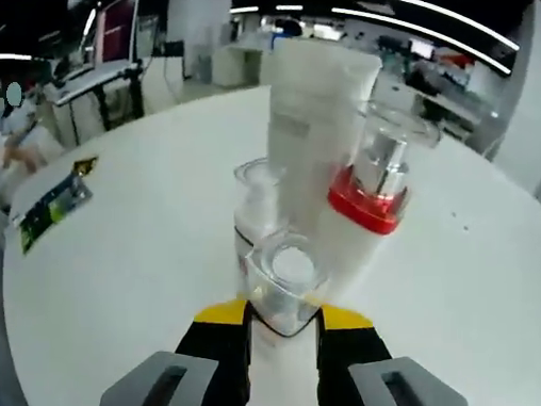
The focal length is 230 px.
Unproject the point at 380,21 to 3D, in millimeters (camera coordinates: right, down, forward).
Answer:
(1968, -3358, 2776)

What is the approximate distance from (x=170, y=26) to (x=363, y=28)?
359.2cm

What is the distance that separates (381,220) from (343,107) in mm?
53

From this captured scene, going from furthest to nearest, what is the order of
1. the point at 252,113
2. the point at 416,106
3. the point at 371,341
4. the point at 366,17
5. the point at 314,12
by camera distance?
the point at 314,12
the point at 366,17
the point at 416,106
the point at 252,113
the point at 371,341

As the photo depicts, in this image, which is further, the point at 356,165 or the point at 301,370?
the point at 301,370

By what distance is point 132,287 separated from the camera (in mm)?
177

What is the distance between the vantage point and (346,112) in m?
0.092

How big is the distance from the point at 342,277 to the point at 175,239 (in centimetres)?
17.9

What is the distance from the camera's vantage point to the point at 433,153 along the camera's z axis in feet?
1.528

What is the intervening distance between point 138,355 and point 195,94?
346.5 cm

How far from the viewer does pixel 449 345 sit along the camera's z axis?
0.454 feet

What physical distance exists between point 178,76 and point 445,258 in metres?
2.187

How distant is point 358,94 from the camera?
86 mm

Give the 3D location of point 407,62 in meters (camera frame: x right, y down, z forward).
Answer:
(1.799, -1.893, 2.170)

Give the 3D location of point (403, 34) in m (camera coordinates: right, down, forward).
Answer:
(2.386, -3.124, 2.744)

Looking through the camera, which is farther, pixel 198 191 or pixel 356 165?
pixel 198 191

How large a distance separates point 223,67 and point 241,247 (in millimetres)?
3674

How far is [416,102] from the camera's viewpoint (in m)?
1.701

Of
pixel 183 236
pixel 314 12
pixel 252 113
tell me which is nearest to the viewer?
pixel 183 236

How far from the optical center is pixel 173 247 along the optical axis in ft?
0.715

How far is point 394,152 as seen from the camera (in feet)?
0.262

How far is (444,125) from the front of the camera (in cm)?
190.2

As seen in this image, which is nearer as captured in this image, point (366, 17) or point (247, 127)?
point (247, 127)
